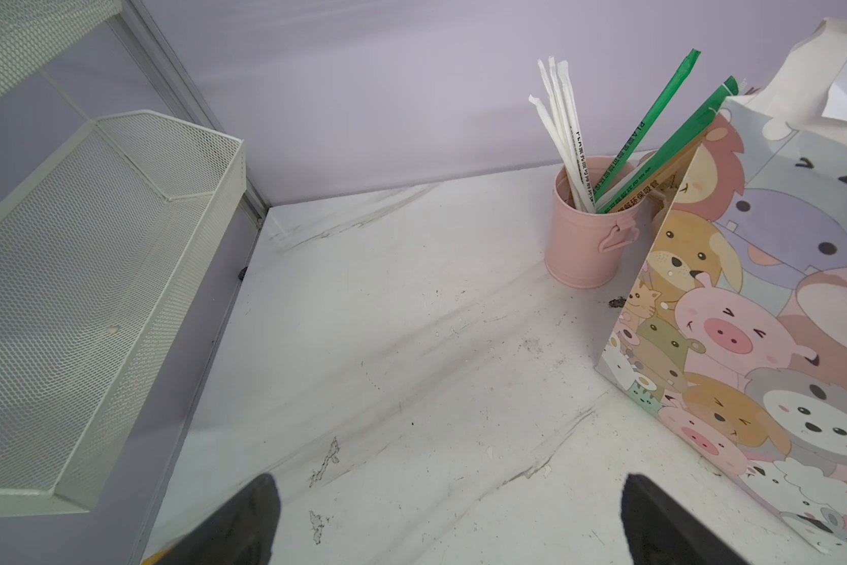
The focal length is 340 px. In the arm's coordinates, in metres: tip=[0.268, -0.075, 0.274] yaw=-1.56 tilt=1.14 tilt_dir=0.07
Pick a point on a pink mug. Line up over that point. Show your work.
Pink mug: pixel (590, 238)
Where the gripper would land: (489, 563)
Gap right in the picture ≈ 0.133 m
Gap up in the picture ≈ 0.259 m
Picture right, in the arm's axes = (cos(yaw), sin(yaw)) = (cos(-1.56), sin(-1.56)) = (0.011, -1.000)
Picture up, in the arm's axes = (-sin(yaw), cos(yaw)) = (1.000, 0.011)
Move = gap right × picture right + gap up × picture up = 0.133 × (0.011, -1.000) + 0.259 × (1.000, 0.011) = (0.260, -0.130) m
Target = tip + move = (0.268, -0.075) + (0.260, -0.130) = (0.528, -0.205) m
Distance to move = √(0.260² + (-0.130)²) = 0.291 m
Lined up before the move (within 0.02 m)? 0.291 ≥ 0.02, so no
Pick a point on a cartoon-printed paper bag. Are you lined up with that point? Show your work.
Cartoon-printed paper bag: pixel (779, 346)
Where the gripper would land: (489, 563)
Gap right in the picture ≈ 0.174 m
Gap up in the picture ≈ 0.079 m
Picture right, in the arm's axes = (cos(yaw), sin(yaw)) = (cos(-1.56), sin(-1.56)) = (0.011, -1.000)
Picture up, in the arm's axes = (-sin(yaw), cos(yaw)) = (1.000, 0.011)
Move = gap right × picture right + gap up × picture up = 0.174 × (0.011, -1.000) + 0.079 × (1.000, 0.011) = (0.081, -0.173) m
Target = tip + move = (0.268, -0.075) + (0.081, -0.173) = (0.349, -0.248) m
Distance to move = √(0.081² + (-0.173)²) = 0.191 m
Lined up (within 0.02 m)? 0.191 ≥ 0.02, so no
